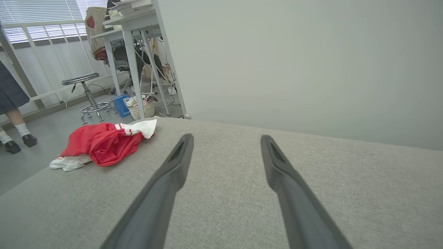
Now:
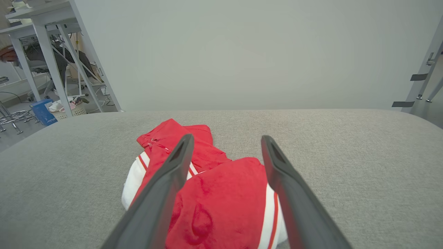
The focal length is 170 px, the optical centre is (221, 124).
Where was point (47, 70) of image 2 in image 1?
[128, 69]
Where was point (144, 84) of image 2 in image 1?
[211, 92]
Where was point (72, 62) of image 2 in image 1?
[148, 63]
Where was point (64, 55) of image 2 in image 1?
[142, 57]
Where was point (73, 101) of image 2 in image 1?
[145, 99]
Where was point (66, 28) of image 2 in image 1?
[147, 34]
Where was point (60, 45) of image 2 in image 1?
[140, 48]
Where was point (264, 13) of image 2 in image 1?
[377, 16]
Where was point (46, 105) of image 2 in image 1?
[124, 100]
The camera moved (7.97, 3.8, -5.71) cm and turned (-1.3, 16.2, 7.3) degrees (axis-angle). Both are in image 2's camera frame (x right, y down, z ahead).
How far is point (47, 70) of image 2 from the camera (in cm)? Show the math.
Same point in image 1: (128, 69)
Lens distortion: too large to triangulate
Depth by eye ≈ 200.4 cm
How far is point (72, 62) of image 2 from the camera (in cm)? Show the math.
Same point in image 1: (148, 63)
Lens distortion: too large to triangulate
Depth by eye ≈ 206.7 cm
